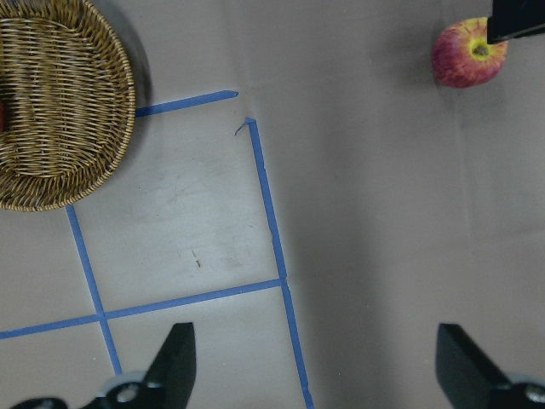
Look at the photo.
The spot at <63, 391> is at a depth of 0.533 m.
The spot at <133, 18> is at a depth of 0.436 m.
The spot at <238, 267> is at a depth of 0.500 m.
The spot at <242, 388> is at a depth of 0.538 m.
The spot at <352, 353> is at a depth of 0.528 m.
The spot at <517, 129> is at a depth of 0.469 m.
